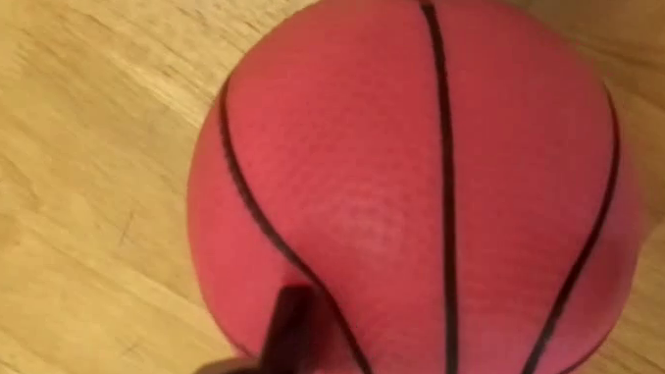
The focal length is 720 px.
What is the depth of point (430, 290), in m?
0.146
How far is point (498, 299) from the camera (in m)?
0.149
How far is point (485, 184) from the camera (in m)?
0.146
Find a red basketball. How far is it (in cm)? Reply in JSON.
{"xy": [413, 179], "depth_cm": 14.4}
